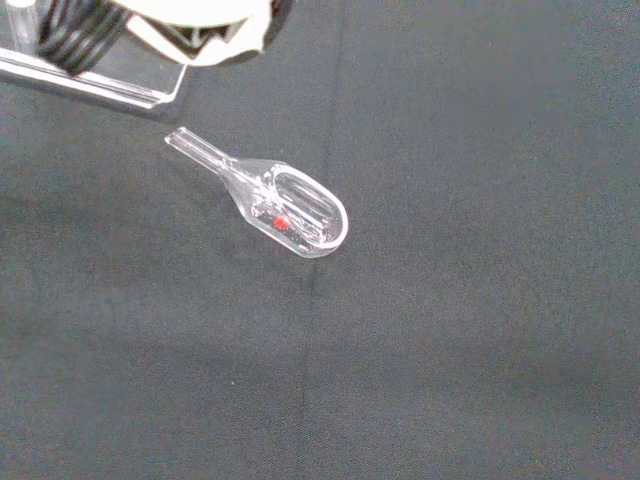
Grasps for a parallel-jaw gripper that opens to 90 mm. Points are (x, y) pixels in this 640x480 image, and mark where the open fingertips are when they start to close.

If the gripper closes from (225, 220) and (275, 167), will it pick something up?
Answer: Yes

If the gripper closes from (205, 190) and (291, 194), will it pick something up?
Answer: No

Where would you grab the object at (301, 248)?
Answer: [[230, 239], [296, 164]]

